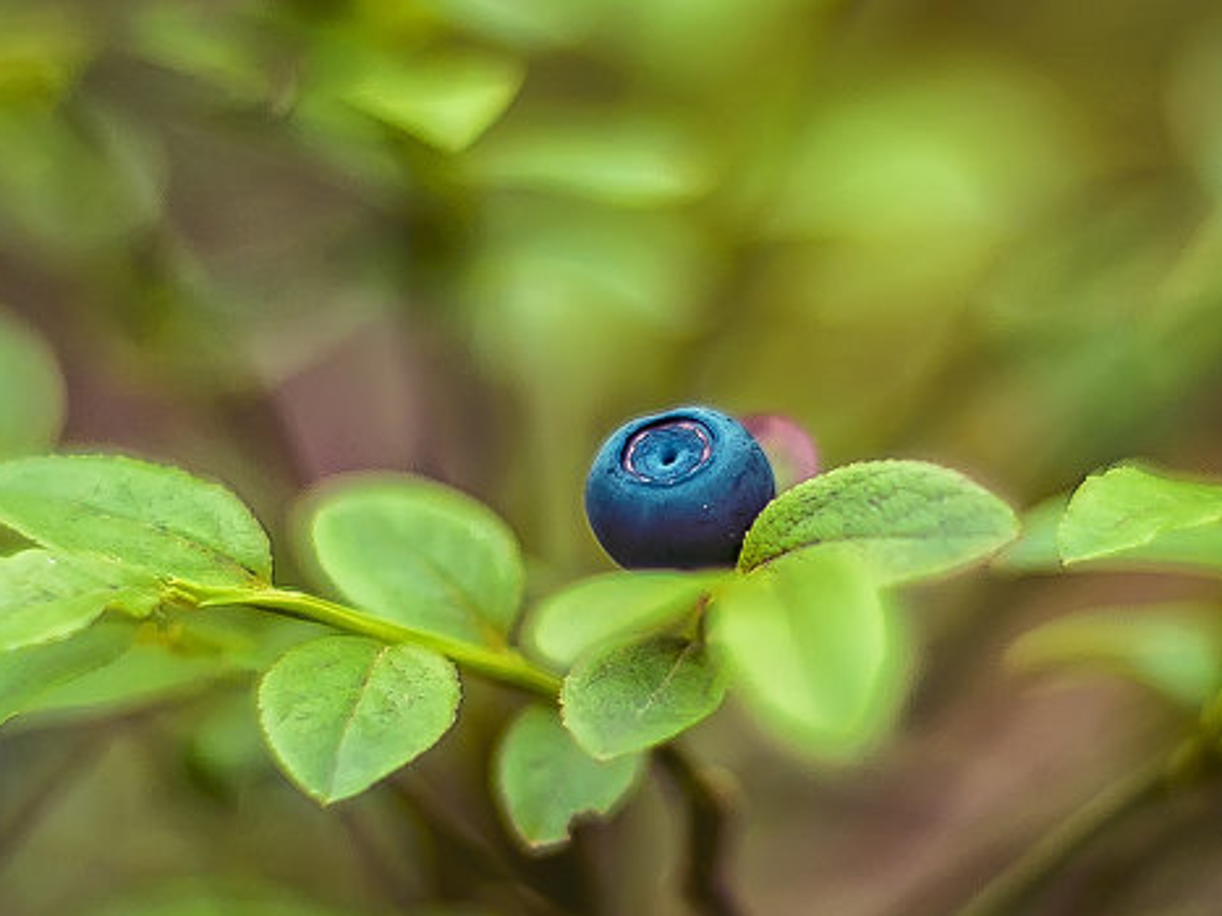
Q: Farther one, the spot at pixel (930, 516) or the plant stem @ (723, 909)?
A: The farther one is the plant stem @ (723, 909).
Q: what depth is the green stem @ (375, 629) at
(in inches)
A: I'd estimate 4.4 inches.
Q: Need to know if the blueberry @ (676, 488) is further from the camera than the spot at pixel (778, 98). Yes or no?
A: No
